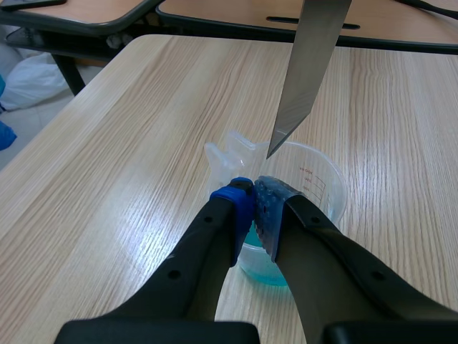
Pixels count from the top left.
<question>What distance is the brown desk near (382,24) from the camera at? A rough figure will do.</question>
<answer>The distance from the camera to the brown desk near (382,24) comes out to 51cm.</answer>
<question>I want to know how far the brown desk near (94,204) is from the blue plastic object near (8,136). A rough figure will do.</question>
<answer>The distance from the brown desk near (94,204) to the blue plastic object near (8,136) is 167cm.</answer>
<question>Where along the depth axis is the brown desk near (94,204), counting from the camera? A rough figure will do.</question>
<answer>The depth at the brown desk near (94,204) is 30cm.</answer>
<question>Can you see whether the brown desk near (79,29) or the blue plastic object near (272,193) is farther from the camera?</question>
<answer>Comparing how far the brown desk near (79,29) and the blue plastic object near (272,193) are from the camera, the farther is the brown desk.</answer>
